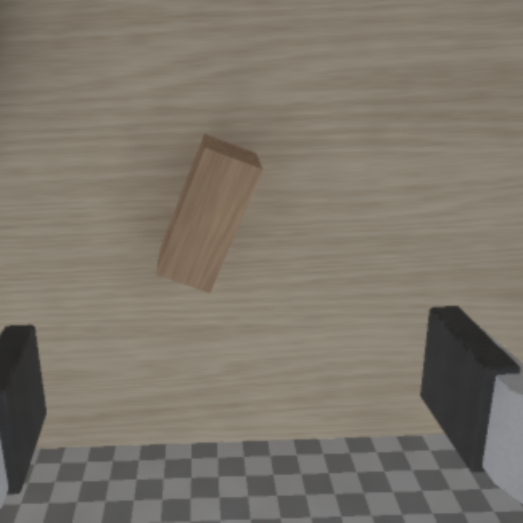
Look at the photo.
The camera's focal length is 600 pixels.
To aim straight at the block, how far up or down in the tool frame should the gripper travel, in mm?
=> up by 9
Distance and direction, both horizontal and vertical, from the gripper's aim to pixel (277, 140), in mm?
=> right by 25, up by 30
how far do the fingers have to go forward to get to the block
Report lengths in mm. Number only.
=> 81
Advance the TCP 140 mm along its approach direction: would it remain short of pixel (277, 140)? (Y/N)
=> N
